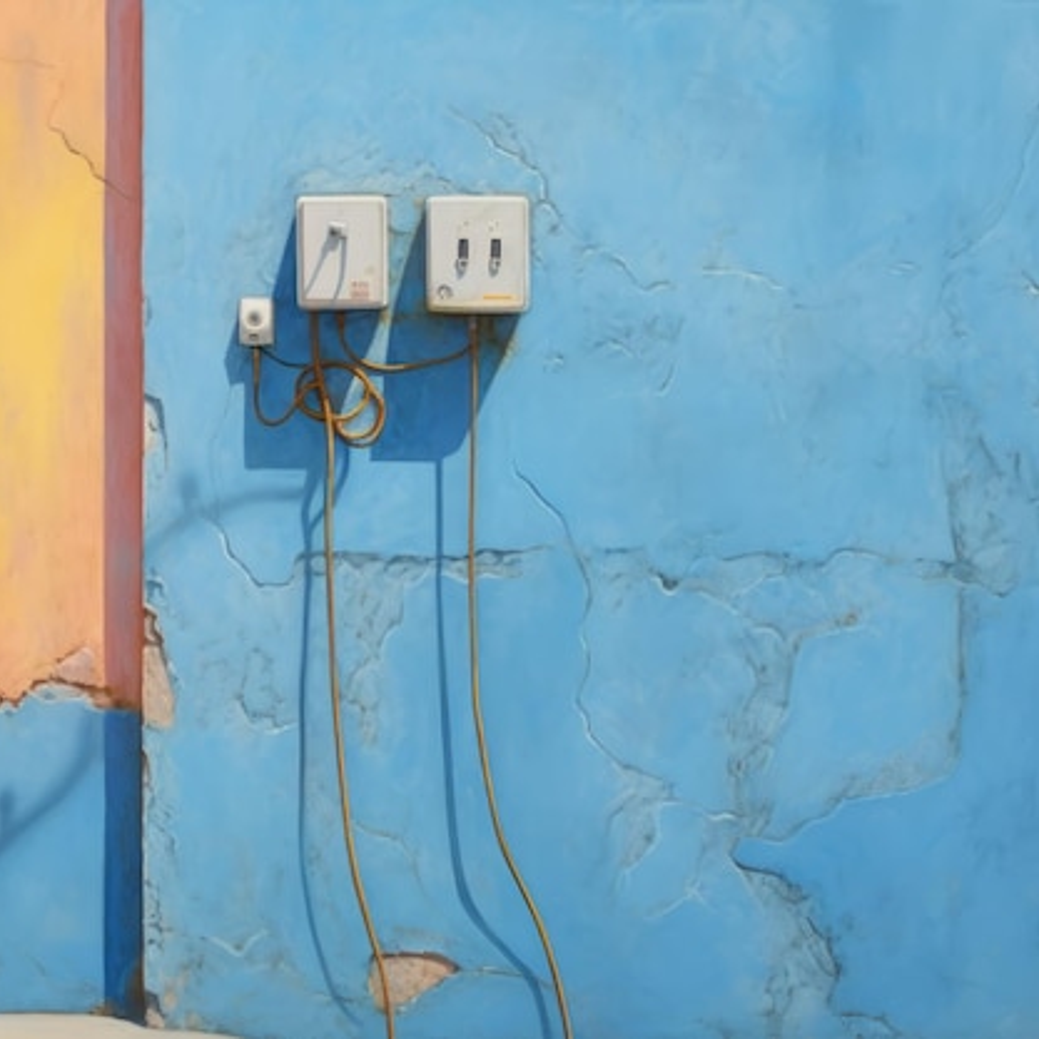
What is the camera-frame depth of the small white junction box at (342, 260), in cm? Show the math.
Edges: (342, 194), (342, 311)
True size parallel to the image plane ≈ 33.0 cm
Size in pixels = 311 − 194 = 117 px
Focal length ≈ 1740 px
Depth = focal length × true size ÷ size in pixels = 1740 × 33.0 ÷ 117 = 490.8 cm
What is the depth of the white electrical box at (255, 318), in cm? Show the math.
Edges: (255, 296), (255, 347)
True size parallel to the image plane ≈ 14.7 cm
Size in pixels = 347 − 296 = 51 px
Depth = focal length × true size ÷ size in pixels = 1740 × 14.7 ÷ 51 = 501.5 cm
